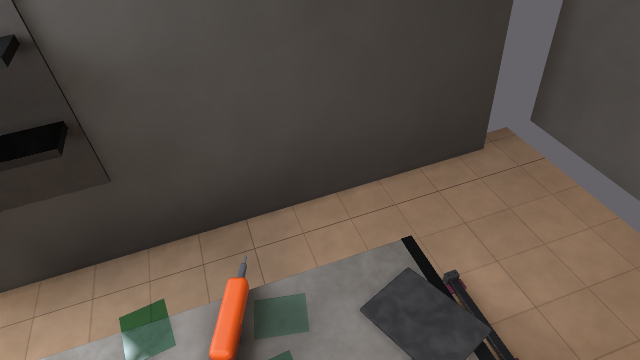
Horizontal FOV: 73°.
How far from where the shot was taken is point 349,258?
1423 mm

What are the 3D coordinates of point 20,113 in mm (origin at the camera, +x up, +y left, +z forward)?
(287, 1291, 1856)

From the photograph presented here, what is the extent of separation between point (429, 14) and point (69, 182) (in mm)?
2005

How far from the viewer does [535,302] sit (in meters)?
2.088

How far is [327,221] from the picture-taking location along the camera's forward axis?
2613 mm

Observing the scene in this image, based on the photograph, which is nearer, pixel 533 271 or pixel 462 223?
pixel 533 271

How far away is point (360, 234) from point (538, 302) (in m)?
0.967

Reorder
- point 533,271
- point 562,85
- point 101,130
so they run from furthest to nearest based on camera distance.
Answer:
point 562,85, point 533,271, point 101,130

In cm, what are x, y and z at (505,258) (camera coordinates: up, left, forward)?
(-41.9, -99.0, 229.6)

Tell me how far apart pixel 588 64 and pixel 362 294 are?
221.8 cm

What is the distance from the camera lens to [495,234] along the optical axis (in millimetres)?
2424

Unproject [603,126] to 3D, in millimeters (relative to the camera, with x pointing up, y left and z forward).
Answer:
(324, -1719, 2609)

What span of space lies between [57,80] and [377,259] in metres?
1.542

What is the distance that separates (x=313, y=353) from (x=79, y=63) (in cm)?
153.9

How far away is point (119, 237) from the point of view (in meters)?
2.454

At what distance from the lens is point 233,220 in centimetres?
265.6

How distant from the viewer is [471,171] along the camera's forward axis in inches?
111.73

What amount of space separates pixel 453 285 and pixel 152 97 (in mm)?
1724

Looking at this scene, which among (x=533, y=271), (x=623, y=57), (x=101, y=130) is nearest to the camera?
(x=101, y=130)

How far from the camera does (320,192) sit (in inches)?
108.30

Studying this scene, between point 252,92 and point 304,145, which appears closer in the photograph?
point 252,92

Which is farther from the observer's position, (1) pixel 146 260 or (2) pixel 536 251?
(1) pixel 146 260

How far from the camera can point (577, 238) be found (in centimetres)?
235.3
